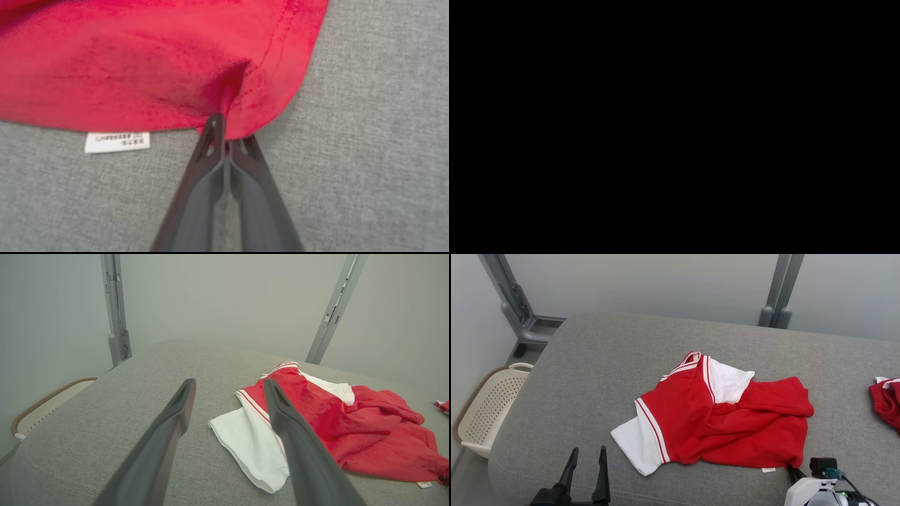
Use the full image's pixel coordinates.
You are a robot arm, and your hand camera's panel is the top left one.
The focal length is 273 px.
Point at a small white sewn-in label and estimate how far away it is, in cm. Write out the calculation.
Pixel: (118, 143)
Edge pixels: (84, 143), (150, 142)
Apparent span = √((150 - 84)² + (143 - 142)²) = 66 px
Actual span ≈ 2.7 cm
Distance from the camera = focal length · actual span / apparent span = 273 · 2.7 / 66 = 11.2 cm
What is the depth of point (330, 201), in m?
0.091
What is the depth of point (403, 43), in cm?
10.8
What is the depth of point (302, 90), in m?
0.105
